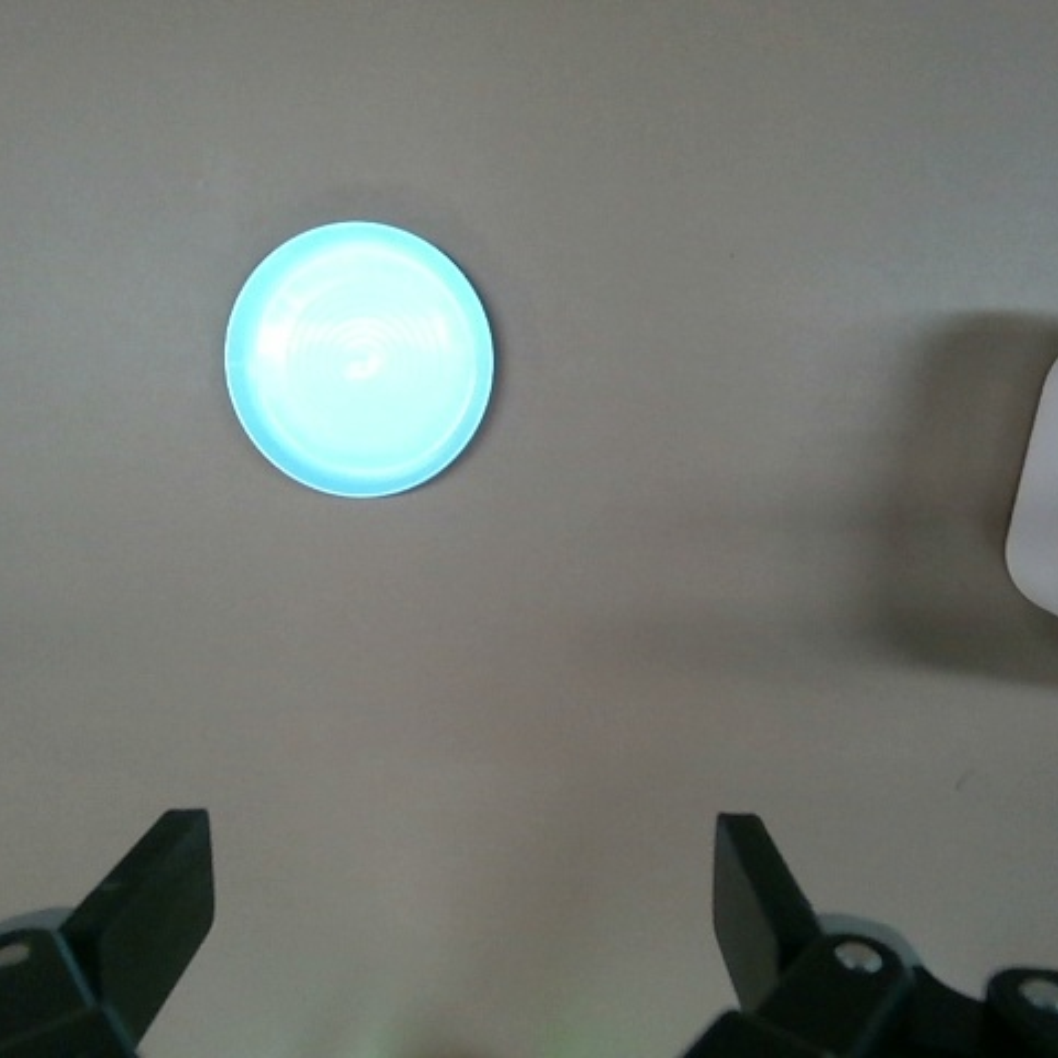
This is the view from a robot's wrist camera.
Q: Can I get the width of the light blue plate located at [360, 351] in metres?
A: 0.183
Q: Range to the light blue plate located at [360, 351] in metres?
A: 0.593
